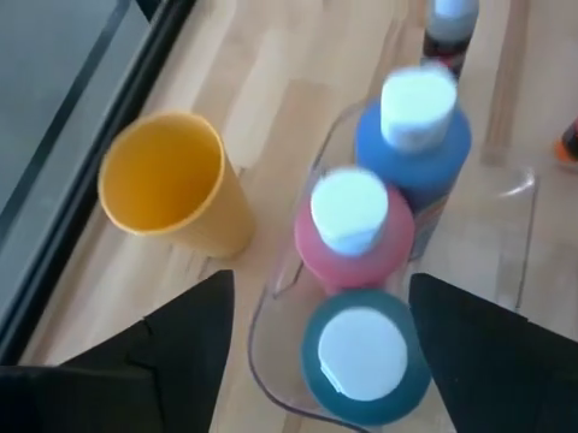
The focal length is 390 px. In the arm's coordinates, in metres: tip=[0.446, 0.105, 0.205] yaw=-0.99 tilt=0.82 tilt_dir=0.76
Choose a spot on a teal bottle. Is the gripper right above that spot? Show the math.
Teal bottle: pixel (363, 354)
Where the gripper would land: (330, 305)
Offset right in the image ≈ 0.009 m
Offset up in the image ≈ -0.015 m
Image right, in the arm's axes = (cos(yaw), sin(yaw)) = (cos(-0.99), sin(-0.99)) = (0.549, -0.836)
Image up, in the arm's axes = (-sin(yaw), cos(yaw)) = (0.836, 0.549)
Move = offset right * image right + offset up * image up = 0.009 * (0.549, -0.836) + (-0.015) * (0.836, 0.549) = (-0.008, -0.016) m
New position = tip + move = (0.446, 0.105) + (-0.008, -0.016) = (0.438, 0.089) m
Length of the move = sqrt((-0.008)^2 + (-0.016)^2) = 0.018 m
Lined up (within 0.02 m)? 0.018 < 0.02, so yes
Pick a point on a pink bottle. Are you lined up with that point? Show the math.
Pink bottle: pixel (353, 235)
Where the gripper would land: (330, 305)
Offset right in the image ≈ 0.009 m
Offset up in the image ≈ 0.023 m
Image right, in the arm's axes = (cos(yaw), sin(yaw)) = (cos(-0.99), sin(-0.99)) = (0.549, -0.836)
Image up, in the arm's axes = (-sin(yaw), cos(yaw)) = (0.836, 0.549)
Move = offset right * image right + offset up * image up = 0.009 * (0.549, -0.836) + 0.023 * (0.836, 0.549) = (0.024, 0.005) m
New position = tip + move = (0.446, 0.105) + (0.024, 0.005) = (0.470, 0.110) m
Length of the move = sqrt(0.024^2 + 0.005^2) = 0.025 m
Lined up (within 0.02 m)? 0.025 >= 0.02, so no
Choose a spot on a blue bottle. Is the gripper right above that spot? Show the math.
Blue bottle: pixel (417, 137)
Where the gripper would land: (330, 305)
Offset right in the image ≈ 0.036 m
Offset up in the image ≈ 0.062 m
Image right, in the arm's axes = (cos(yaw), sin(yaw)) = (cos(-0.99), sin(-0.99)) = (0.549, -0.836)
Image up, in the arm's axes = (-sin(yaw), cos(yaw)) = (0.836, 0.549)
Move = offset right * image right + offset up * image up = 0.036 * (0.549, -0.836) + 0.062 * (0.836, 0.549) = (0.072, 0.004) m
New position = tip + move = (0.446, 0.105) + (0.072, 0.004) = (0.518, 0.109) m
Length of the move = sqrt(0.072^2 + 0.004^2) = 0.072 m
Lined up (within 0.02 m)? 0.072 >= 0.02, so no
